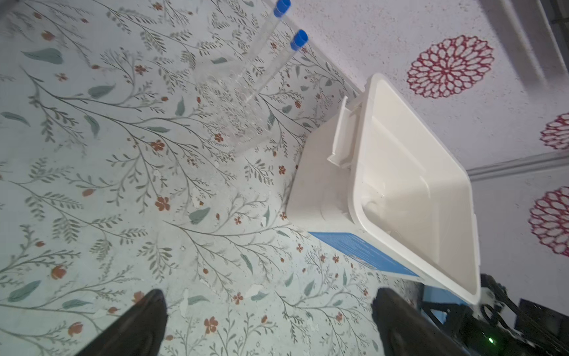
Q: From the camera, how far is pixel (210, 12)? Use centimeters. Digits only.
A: 39.2
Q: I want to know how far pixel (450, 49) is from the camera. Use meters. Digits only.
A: 0.531
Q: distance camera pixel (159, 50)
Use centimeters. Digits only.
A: 32.5
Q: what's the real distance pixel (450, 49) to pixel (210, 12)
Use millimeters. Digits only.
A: 540
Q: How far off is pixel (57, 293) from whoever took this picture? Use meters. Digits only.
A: 0.215
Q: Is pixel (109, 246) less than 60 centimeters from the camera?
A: yes
